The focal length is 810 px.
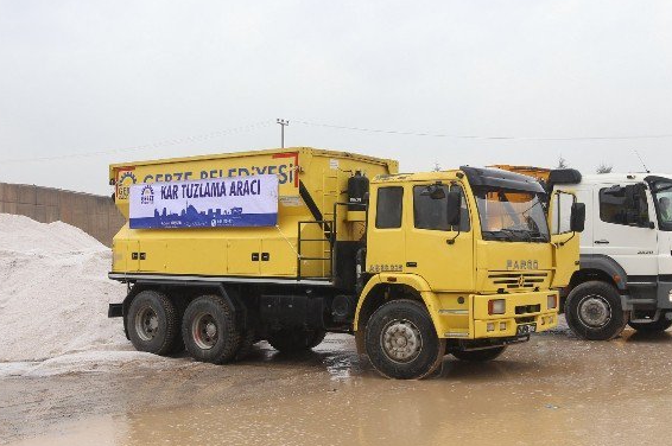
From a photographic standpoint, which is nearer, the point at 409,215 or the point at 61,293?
the point at 409,215

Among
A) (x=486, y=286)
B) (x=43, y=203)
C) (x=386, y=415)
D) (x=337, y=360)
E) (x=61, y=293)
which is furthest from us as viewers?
(x=43, y=203)

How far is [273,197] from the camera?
38.9 ft

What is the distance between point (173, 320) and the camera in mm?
13206

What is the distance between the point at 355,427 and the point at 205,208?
5.78m

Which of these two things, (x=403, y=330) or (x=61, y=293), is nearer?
(x=403, y=330)

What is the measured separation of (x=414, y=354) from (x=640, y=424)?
325 cm

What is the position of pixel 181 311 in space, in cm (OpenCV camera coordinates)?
(-258, 147, 1341)

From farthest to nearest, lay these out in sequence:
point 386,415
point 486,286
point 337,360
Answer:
point 337,360 > point 486,286 > point 386,415

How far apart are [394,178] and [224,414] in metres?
3.85

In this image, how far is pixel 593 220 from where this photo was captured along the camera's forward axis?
1434 centimetres

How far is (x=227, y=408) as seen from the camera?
8.99 m

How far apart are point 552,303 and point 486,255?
1893 mm

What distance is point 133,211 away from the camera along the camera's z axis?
543 inches

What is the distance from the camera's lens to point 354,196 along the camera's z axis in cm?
1186

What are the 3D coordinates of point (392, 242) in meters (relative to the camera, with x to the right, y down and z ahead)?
(0.73, 0.26, 10.55)

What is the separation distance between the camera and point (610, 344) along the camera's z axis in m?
13.9

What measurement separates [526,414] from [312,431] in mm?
2247

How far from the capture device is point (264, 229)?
12.1 meters

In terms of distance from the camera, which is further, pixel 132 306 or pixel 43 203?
pixel 43 203

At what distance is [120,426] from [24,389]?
288 centimetres

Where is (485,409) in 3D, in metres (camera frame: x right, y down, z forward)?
(1.59, 1.99, 8.64)

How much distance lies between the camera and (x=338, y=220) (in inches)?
458
